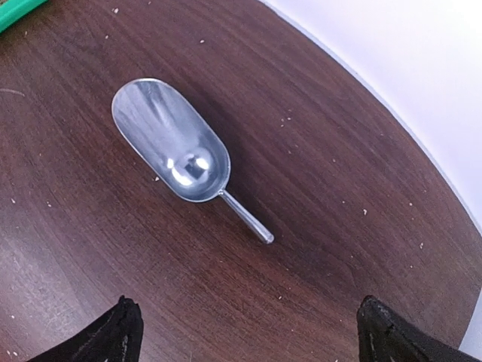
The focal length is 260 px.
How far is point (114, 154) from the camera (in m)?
0.22
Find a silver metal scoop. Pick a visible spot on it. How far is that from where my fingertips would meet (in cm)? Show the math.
Where the fingertips would meet: at (248, 316), depth ≈ 9.2 cm
Silver metal scoop: at (156, 120), depth ≈ 18.0 cm
Ahead = object depth - fingertip depth = 18.0 - 9.2 = 8.8 cm
Right of the fingertips ≈ -6.8 cm
Down from the fingertips ≈ -9.9 cm
Distance = √(ahead² + right² + down²) = √(8.8² + (-6.8)² + (-9.9)²) = 14.9 cm
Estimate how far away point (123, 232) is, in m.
0.21
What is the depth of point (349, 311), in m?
0.24
